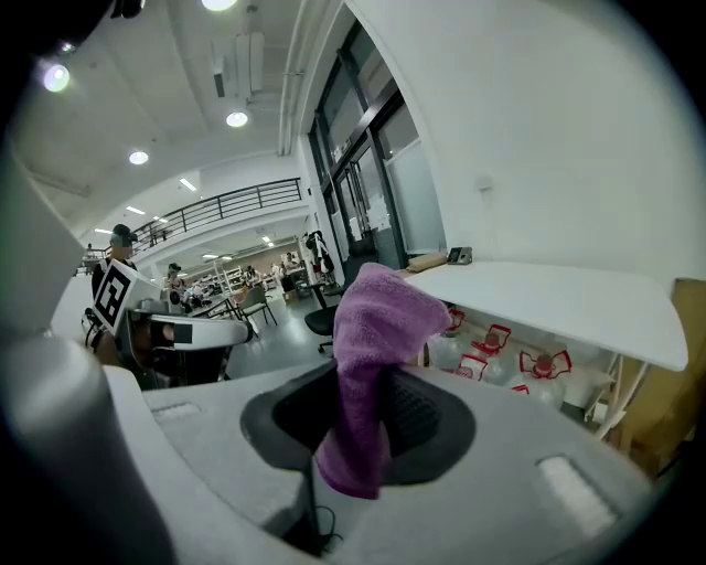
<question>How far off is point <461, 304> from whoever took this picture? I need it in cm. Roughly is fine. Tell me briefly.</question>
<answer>Along the camera's viewing axis, point <461, 304> is 53cm out.</answer>
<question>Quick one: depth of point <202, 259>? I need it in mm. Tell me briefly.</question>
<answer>The range from the camera to point <202, 259> is 4464mm.</answer>
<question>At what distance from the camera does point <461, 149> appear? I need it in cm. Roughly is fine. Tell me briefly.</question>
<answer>Measured from the camera, point <461, 149> is 83cm away.</answer>
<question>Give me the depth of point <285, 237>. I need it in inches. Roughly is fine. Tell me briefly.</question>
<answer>From the viewpoint of this photo, point <285, 237> is 212in away.</answer>
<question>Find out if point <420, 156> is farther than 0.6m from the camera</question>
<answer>yes</answer>
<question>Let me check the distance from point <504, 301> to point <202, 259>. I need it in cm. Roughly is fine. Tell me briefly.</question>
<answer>From point <504, 301> to point <202, 259> it is 698cm.</answer>
